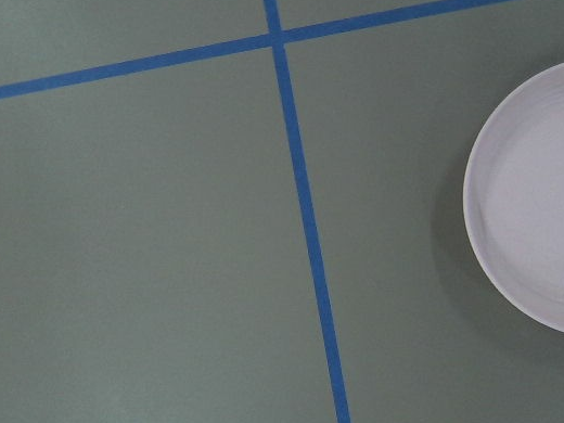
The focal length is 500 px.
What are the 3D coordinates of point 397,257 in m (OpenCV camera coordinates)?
(0.091, 0.036, 0.395)

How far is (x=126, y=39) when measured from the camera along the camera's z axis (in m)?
0.414

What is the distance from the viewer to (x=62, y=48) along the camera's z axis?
1.375ft

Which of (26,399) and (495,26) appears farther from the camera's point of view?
(26,399)

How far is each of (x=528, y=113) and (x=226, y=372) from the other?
1.015 feet

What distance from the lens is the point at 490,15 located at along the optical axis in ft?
1.277

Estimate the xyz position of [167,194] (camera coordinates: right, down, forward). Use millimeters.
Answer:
(-93, -14, 411)

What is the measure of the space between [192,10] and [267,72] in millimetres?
78

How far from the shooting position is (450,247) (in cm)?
39.1

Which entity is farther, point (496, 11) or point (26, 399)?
point (26, 399)

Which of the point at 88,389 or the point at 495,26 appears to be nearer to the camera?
the point at 495,26

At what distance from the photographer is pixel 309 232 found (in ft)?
1.316

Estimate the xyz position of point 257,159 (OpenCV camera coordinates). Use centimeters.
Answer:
(-1.9, -4.1, 40.5)

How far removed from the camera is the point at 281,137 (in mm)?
403

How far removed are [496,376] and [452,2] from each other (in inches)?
11.52

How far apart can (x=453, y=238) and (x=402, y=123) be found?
98 millimetres

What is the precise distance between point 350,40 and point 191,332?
0.266 metres

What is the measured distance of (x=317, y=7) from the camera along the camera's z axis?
1.315 feet

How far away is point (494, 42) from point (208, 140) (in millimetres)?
234

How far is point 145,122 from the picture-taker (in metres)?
0.413

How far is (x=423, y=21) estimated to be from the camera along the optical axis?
394 mm
